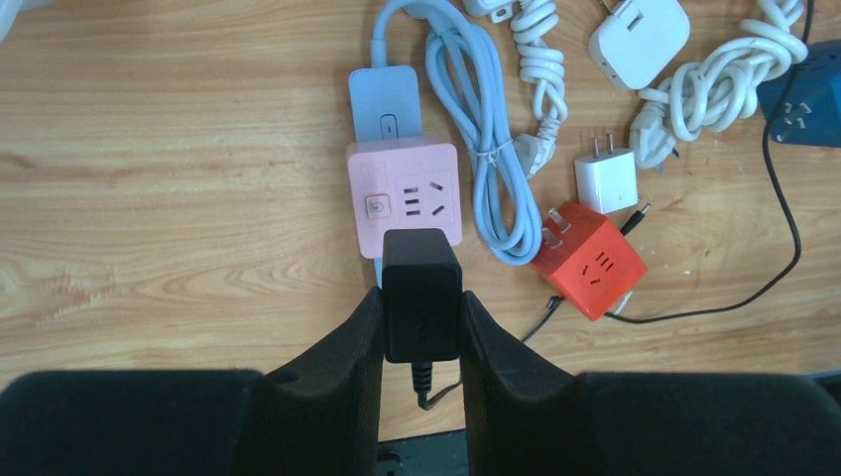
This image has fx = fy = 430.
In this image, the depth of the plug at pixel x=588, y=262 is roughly 30.3 cm.
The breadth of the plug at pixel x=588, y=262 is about 8.0 cm.
